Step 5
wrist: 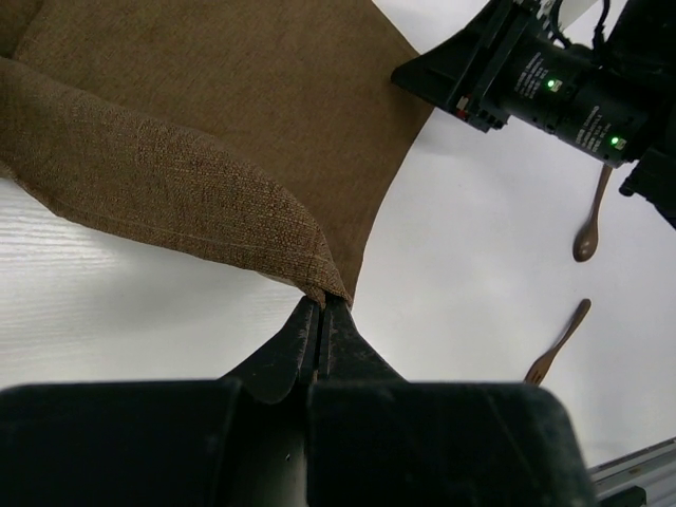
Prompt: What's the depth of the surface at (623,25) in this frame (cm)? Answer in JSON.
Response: {"result_cm": 24.1}

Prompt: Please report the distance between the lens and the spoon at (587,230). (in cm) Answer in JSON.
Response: {"result_cm": 53.9}

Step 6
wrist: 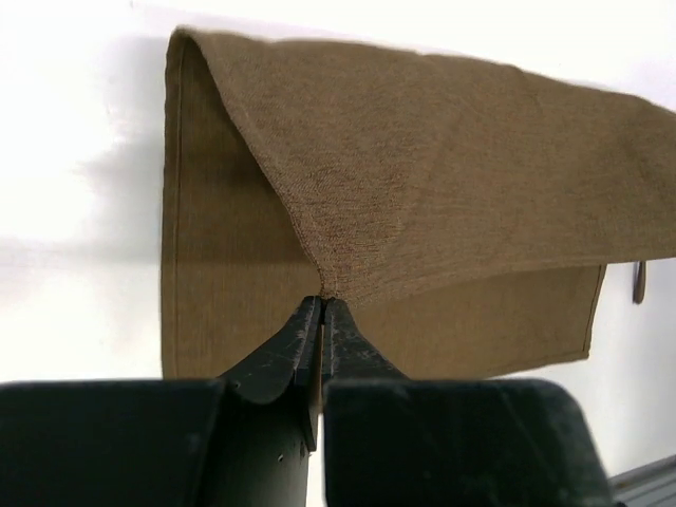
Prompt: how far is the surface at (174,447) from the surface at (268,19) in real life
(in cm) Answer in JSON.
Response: {"result_cm": 29.6}

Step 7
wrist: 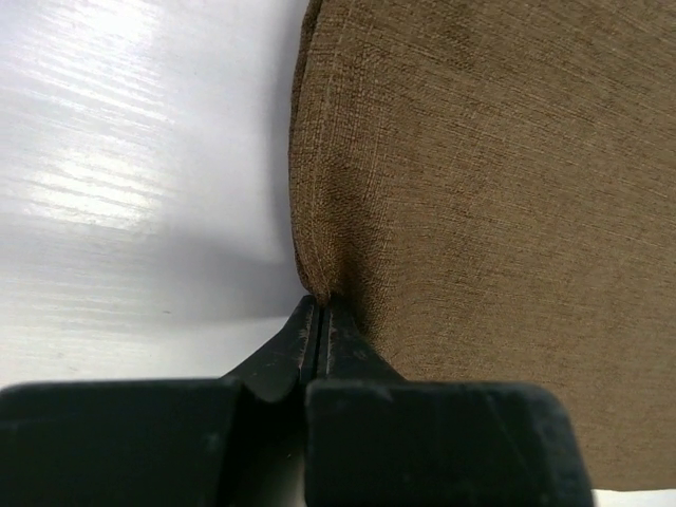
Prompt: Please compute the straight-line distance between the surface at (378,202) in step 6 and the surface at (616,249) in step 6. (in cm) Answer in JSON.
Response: {"result_cm": 22.0}

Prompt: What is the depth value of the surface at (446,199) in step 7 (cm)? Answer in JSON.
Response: {"result_cm": 13.6}

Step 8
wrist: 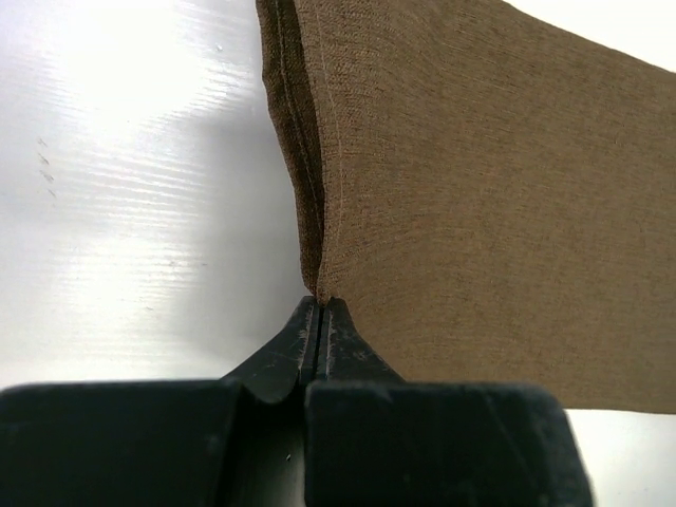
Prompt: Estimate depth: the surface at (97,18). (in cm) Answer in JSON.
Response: {"result_cm": 17.8}

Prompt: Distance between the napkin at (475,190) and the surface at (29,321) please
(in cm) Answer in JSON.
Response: {"result_cm": 24.6}

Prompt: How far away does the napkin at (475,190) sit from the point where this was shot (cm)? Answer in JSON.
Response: {"result_cm": 23.0}

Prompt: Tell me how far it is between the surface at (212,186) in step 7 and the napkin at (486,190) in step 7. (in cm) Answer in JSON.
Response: {"result_cm": 8.8}

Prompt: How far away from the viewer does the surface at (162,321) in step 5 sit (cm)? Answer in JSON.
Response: {"result_cm": 31.1}

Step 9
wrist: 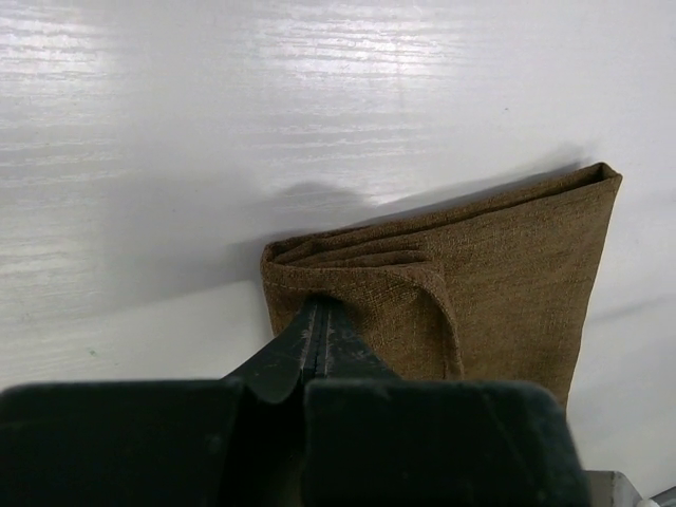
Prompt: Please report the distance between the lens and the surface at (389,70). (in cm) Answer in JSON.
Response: {"result_cm": 14.5}

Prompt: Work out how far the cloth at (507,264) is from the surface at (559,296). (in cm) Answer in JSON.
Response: {"result_cm": 4.7}

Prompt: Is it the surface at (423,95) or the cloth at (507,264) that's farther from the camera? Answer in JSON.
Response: {"result": "cloth at (507,264)"}

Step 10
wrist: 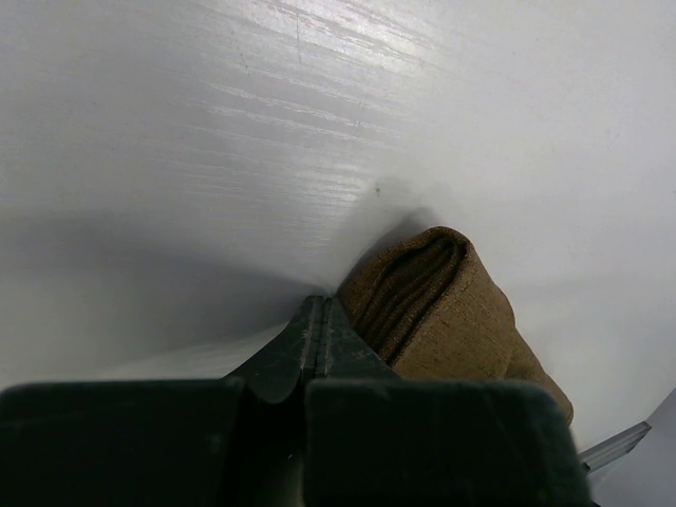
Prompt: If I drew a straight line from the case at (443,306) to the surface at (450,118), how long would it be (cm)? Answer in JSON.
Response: {"result_cm": 6.3}

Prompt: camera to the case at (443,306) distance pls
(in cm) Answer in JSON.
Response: {"result_cm": 14.2}

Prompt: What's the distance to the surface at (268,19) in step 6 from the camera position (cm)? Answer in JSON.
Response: {"result_cm": 26.9}

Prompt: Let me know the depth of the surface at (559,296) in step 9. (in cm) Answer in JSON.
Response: {"result_cm": 21.3}

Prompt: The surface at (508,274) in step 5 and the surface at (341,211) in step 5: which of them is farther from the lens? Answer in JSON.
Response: {"result": "surface at (508,274) in step 5"}

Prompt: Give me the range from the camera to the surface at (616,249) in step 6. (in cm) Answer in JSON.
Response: {"result_cm": 32.0}

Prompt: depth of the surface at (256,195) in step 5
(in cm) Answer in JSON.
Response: {"result_cm": 17.7}

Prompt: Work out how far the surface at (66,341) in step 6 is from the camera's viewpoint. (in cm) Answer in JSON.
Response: {"result_cm": 25.3}

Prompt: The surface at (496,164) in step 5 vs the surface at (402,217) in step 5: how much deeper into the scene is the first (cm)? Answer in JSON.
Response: {"result_cm": 6.2}

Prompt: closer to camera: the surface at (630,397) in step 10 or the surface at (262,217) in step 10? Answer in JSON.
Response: {"result": "surface at (262,217) in step 10"}

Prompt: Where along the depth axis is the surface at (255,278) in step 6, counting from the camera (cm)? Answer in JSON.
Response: {"result_cm": 28.0}

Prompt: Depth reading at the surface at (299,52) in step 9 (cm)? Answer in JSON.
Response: {"result_cm": 13.2}

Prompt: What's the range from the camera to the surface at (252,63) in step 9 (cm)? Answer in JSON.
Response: {"result_cm": 12.8}

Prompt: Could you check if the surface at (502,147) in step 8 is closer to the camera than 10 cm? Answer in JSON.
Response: {"result": false}

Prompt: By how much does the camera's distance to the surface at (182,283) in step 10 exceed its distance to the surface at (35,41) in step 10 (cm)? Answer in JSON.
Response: {"result_cm": 4.3}

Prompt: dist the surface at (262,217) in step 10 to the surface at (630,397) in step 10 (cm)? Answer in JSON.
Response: {"result_cm": 58.7}

